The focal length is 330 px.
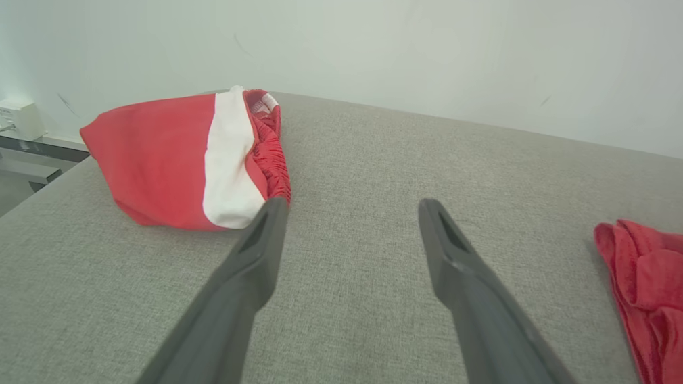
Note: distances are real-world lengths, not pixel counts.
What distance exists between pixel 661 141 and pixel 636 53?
0.182 m

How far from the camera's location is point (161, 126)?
288 millimetres

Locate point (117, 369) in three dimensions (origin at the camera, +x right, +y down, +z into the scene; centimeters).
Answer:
(-11.7, 9.3, 16.2)

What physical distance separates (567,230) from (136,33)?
789 millimetres

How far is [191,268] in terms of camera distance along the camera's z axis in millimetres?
210

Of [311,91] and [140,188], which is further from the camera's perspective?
[311,91]

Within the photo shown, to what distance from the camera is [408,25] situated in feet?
1.829

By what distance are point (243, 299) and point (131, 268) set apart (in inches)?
6.98

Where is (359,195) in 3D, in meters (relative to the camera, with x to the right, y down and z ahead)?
(0.015, 0.003, 0.273)

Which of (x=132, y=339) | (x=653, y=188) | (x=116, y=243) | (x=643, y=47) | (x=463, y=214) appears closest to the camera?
(x=132, y=339)

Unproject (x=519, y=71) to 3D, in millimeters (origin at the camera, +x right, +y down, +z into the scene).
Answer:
(309, -210, 565)

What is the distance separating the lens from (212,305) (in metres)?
0.070

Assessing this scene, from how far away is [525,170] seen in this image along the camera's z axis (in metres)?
0.321

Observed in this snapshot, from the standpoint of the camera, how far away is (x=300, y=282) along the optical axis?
0.674ft

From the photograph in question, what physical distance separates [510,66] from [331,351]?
0.576m

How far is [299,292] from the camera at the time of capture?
0.201m

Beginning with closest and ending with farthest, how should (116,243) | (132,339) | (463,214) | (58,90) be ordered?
(132,339), (116,243), (463,214), (58,90)

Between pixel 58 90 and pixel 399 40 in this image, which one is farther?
pixel 58 90

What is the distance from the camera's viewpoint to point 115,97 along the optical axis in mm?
730

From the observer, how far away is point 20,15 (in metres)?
0.662

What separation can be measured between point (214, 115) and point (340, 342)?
238mm

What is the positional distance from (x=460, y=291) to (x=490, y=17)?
0.591 meters

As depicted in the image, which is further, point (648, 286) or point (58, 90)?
point (58, 90)
